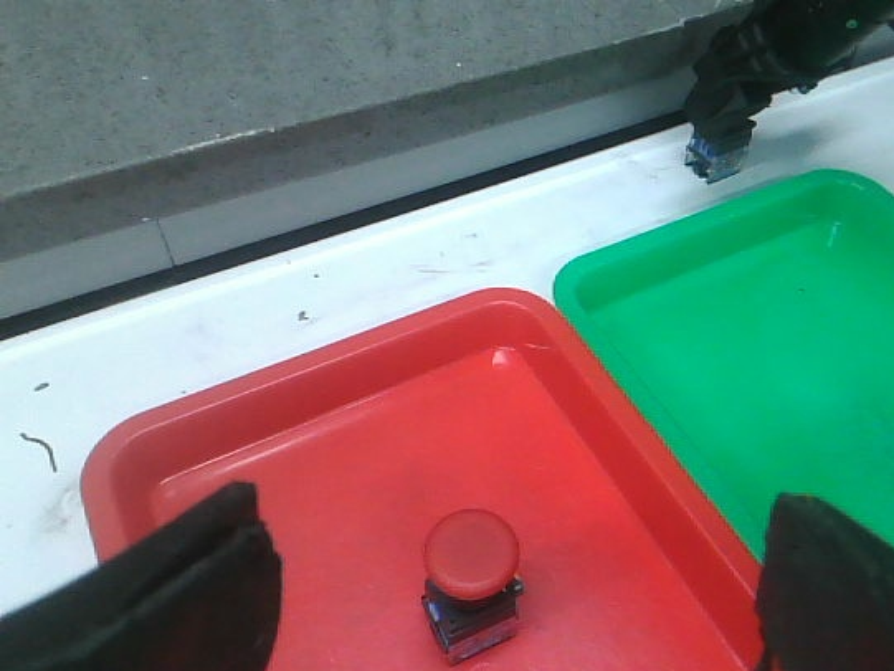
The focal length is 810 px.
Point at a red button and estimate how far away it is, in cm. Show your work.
Position in the image: (471, 549)
Opposite edges: (425, 555), (518, 555)
Span in pixels = 518 − 425 = 93 px
Physical span ≈ 3.6 cm
Distance from the camera = focal length × physical span ÷ span in pixels = 810 × 3.6 ÷ 93 = 31.4 cm
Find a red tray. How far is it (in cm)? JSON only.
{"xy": [468, 404], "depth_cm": 46.0}
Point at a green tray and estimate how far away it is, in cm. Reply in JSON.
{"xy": [810, 342], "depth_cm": 50.1}
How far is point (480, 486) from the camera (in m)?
0.426
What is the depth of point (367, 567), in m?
0.395
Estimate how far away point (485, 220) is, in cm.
56.3
